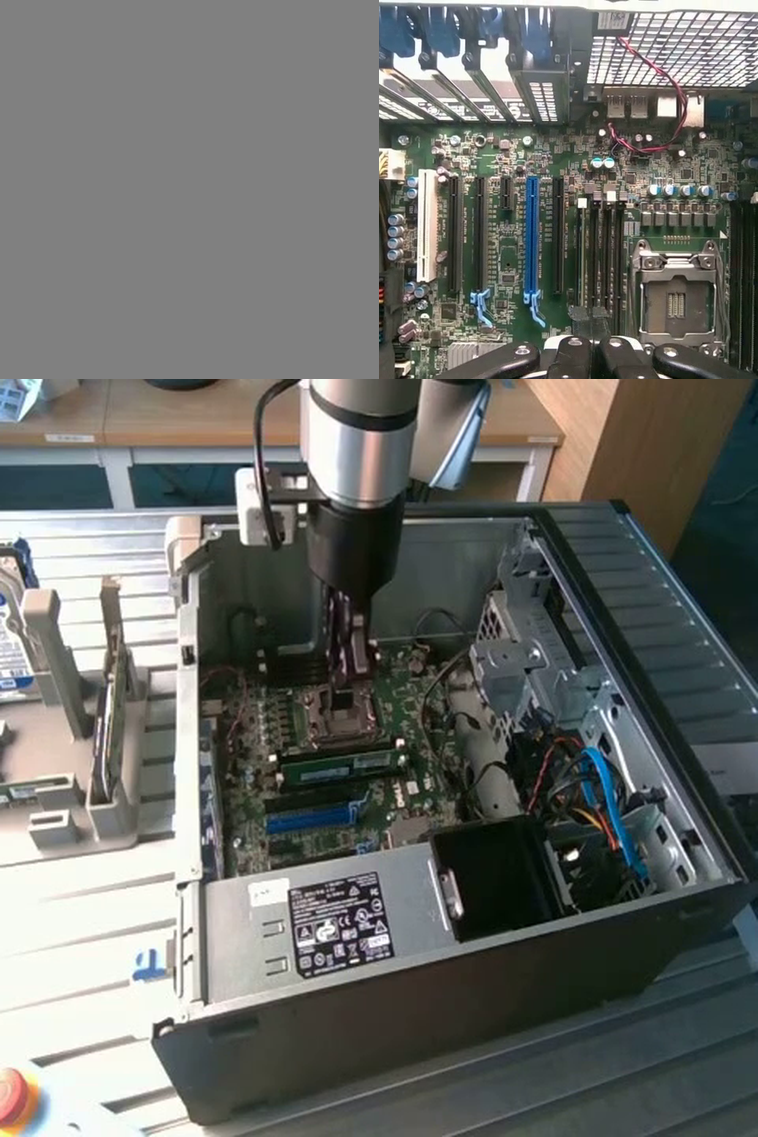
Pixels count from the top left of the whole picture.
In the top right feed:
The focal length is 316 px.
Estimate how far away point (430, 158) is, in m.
0.256
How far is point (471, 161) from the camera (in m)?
0.257
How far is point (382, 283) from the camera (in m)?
0.232
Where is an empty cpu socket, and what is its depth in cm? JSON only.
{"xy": [676, 302], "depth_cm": 25.5}
